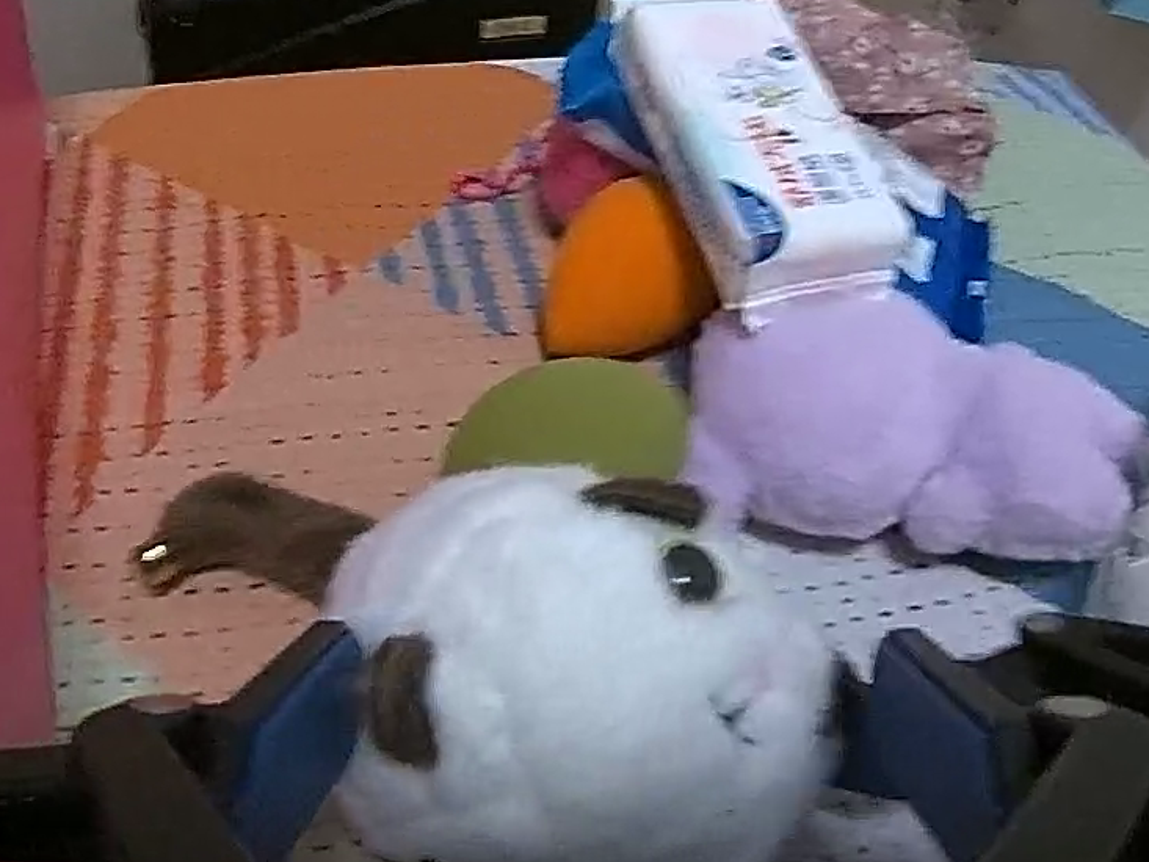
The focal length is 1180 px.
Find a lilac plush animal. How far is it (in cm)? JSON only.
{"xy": [909, 430], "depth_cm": 22.7}
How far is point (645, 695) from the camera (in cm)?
13.4
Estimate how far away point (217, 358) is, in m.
0.274
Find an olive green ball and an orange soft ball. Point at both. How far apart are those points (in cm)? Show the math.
Olive green ball: pixel (572, 422), depth ≈ 20.6 cm
Orange soft ball: pixel (619, 289), depth ≈ 27.1 cm
Offset in the image plane ≈ 3.0 cm
Depth offset = 27.1 - 20.6 = 6.5 cm
Distance = √(offset in the image plane² + depth offset²) = √(3.0² + 6.5²) = 7.2 cm
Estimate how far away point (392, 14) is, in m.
0.811
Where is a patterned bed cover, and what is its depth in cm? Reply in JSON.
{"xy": [282, 163], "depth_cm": 33.9}
